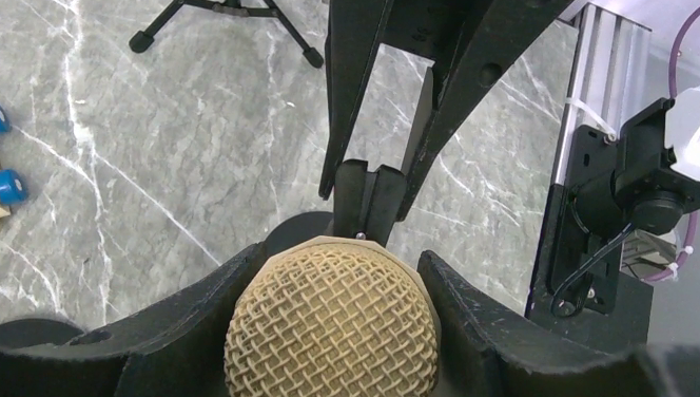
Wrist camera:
Along the camera's viewing axis, pixel <641, 334> is 430 millimeters out.
From the lens, pixel <180, 307> is about 94 millimeters away.
The estimated depth of pixel <597, 88> from the camera is 531 millimeters.
